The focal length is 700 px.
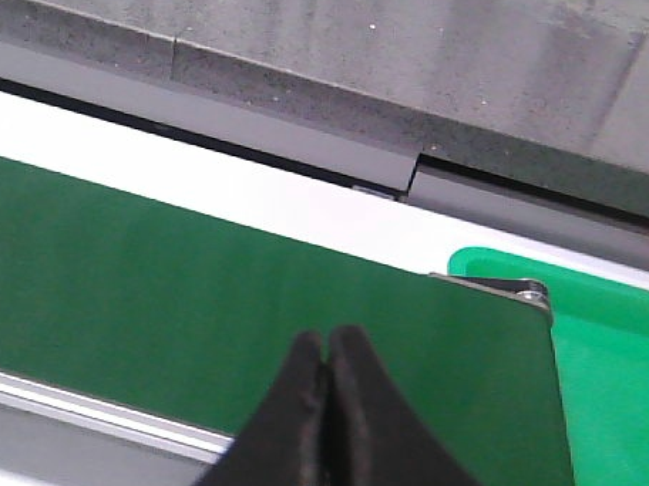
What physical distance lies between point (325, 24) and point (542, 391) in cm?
42.6

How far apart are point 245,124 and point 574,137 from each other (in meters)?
0.279

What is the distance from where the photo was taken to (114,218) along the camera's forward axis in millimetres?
408

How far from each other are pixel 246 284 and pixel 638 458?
0.266 meters

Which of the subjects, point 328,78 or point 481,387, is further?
point 328,78

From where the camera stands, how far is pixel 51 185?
0.419 meters

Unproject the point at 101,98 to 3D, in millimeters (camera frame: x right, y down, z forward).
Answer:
(-195, -127, 610)

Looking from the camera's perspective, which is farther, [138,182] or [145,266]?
[138,182]

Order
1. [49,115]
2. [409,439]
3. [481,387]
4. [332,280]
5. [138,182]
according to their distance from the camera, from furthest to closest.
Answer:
[49,115], [138,182], [332,280], [481,387], [409,439]

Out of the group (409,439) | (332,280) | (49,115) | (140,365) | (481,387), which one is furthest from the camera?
(49,115)

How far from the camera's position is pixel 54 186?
1.373 ft

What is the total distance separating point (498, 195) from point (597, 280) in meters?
0.114

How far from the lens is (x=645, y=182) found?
56.4 cm

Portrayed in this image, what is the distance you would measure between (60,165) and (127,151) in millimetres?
57

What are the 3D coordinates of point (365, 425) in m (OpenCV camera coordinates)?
(0.005, 0.021, 0.083)

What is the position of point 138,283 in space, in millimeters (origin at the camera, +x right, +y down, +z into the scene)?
(-98, 21, 372)

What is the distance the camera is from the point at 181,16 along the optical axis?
0.602 meters

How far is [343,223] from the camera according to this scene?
57.3 centimetres

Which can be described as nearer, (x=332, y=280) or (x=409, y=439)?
(x=409, y=439)

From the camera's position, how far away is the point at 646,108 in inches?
26.67

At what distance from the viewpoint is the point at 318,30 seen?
0.648 meters

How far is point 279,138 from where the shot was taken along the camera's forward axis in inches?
23.91

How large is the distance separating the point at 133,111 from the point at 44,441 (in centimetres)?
34.8
